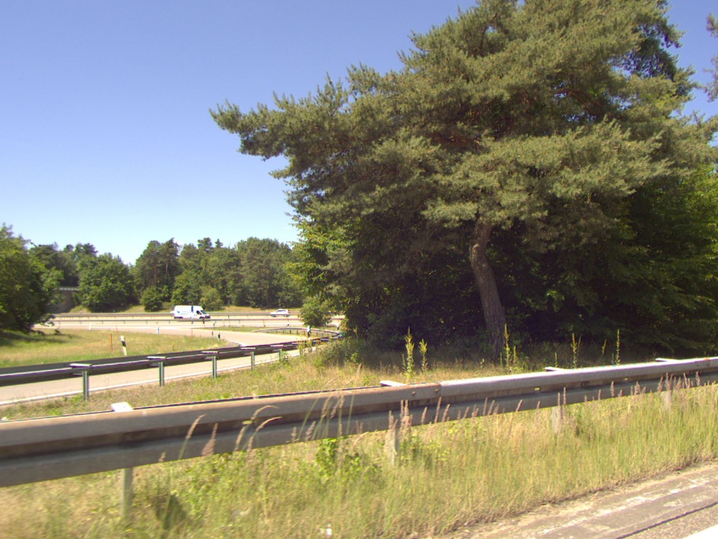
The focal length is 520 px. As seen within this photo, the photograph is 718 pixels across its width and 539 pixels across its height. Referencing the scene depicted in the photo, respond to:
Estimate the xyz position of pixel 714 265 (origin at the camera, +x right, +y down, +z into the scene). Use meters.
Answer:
(8.99, -0.09, 13.27)

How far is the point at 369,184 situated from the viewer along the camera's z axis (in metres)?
10.6

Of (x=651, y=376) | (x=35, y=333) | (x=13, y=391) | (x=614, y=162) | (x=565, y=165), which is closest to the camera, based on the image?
(x=651, y=376)

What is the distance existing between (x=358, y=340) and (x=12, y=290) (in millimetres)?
38336

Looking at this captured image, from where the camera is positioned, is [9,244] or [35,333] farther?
[35,333]

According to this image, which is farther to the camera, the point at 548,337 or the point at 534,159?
the point at 548,337

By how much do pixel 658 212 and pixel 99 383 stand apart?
14.7 meters

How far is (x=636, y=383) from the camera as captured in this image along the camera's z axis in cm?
463

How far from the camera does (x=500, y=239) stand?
13739 mm

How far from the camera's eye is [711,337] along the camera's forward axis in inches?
506

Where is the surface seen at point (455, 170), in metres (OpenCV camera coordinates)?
(1.92, -1.88, 10.46)

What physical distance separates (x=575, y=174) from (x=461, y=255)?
4874 mm

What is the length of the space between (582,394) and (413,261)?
7.43 meters

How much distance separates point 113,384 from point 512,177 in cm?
961

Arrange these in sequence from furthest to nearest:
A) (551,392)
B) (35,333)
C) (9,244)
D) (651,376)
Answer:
(35,333) > (9,244) > (651,376) > (551,392)

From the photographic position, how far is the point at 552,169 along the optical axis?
9454mm

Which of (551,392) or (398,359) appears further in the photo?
(398,359)

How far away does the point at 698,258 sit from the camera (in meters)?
13.1

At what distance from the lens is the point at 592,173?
8.35 metres

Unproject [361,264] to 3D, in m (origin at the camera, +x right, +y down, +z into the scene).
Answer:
(0.07, -0.14, 15.35)

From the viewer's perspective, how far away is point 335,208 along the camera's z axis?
9.99m

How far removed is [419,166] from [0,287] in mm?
43693

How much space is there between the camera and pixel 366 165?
35.2ft
